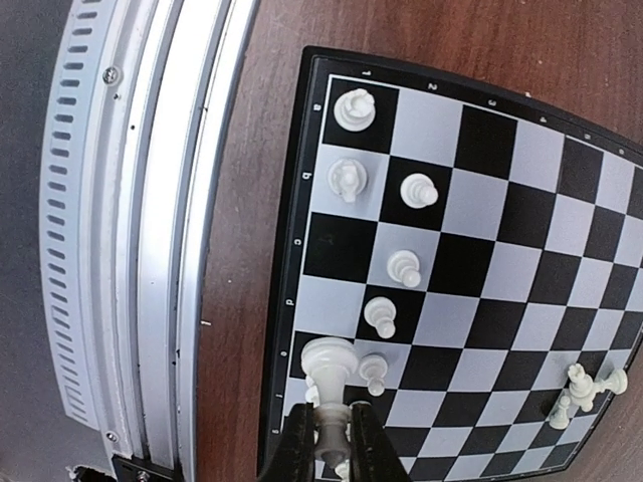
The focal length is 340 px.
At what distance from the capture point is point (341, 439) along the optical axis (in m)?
0.081

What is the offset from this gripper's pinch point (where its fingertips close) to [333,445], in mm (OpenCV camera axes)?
(0, 1, -12)

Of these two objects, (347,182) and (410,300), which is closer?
(347,182)

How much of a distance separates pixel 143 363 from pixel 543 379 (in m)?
0.271

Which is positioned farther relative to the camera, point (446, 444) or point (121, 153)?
point (446, 444)

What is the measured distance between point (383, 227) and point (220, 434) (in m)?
0.192

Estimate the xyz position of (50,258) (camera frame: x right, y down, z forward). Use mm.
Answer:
(-189, 14, 181)

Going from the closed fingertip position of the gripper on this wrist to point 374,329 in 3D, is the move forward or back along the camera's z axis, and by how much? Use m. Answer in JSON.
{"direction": "forward", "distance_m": 0.080}

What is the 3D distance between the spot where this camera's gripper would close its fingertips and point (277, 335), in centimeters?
8.7

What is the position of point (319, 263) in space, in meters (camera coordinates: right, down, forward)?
(-0.003, 0.012, 0.164)

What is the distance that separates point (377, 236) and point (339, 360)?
72mm

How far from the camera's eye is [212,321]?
19.2 cm

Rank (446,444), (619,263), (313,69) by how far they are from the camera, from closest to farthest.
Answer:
(313,69), (619,263), (446,444)

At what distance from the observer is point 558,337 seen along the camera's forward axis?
0.175m

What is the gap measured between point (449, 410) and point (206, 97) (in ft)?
0.759

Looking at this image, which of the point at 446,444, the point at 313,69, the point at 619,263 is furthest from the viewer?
the point at 446,444

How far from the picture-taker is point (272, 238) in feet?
0.586

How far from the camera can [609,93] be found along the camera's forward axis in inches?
6.01

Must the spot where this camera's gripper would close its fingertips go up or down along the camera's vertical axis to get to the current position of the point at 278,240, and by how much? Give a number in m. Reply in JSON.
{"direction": "up", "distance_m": 0.054}

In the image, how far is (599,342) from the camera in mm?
177

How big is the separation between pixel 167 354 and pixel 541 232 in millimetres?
237

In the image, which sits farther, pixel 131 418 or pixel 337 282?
pixel 131 418

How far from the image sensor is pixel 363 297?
0.551ft

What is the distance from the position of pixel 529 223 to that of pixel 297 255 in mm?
122

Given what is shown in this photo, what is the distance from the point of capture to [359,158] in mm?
152

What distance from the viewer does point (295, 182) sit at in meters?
0.155

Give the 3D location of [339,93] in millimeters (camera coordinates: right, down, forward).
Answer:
(6, -65, 145)
